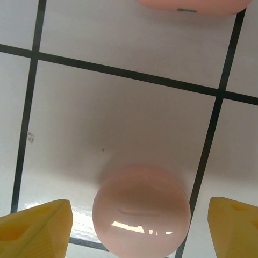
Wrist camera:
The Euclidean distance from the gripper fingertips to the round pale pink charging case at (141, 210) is 0.007 m.
